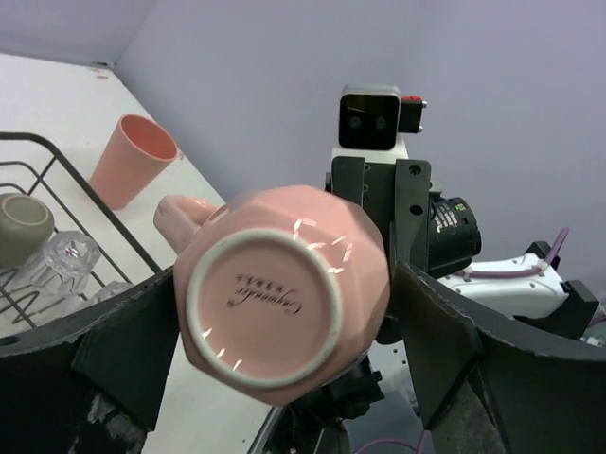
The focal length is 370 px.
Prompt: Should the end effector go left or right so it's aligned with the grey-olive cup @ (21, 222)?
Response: Left, as far as I can tell.

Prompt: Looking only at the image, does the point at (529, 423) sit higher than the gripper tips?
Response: No.

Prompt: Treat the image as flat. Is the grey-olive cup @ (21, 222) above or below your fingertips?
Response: In the image, the grey-olive cup @ (21, 222) is above the fingertips.

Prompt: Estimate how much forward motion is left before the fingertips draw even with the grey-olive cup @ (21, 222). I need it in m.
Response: That'd be 0.164m.

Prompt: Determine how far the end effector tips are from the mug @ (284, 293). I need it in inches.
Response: About 1.1in from the mug @ (284, 293).

